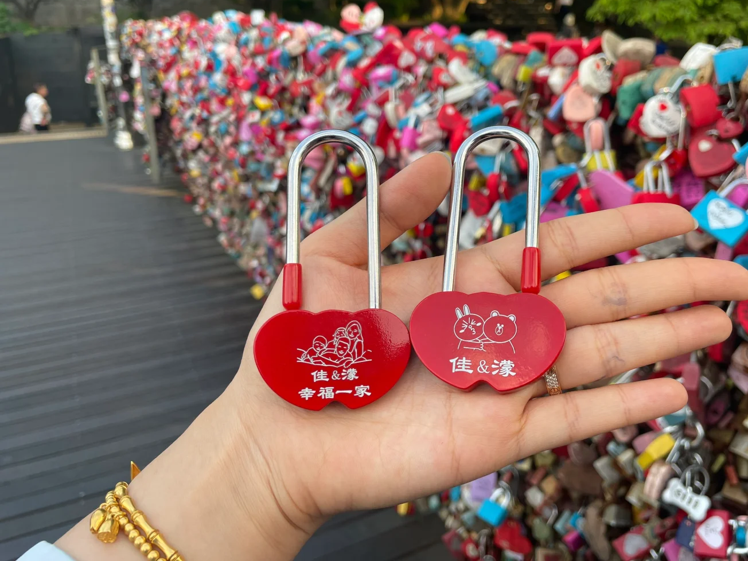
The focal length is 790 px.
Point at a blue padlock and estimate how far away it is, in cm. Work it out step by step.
Location: (724, 215)
Endpoints: (703, 198), (745, 233)
Size in the image = √((745 − 703)² + (233 − 198)²) = 55 px
True size ≈ 4.0 cm
Depth = focal length × true size / size in the image = 790 × 4.0 / 55 = 57.5 cm
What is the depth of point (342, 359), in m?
0.601
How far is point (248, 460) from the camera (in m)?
0.600
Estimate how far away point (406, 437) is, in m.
0.585
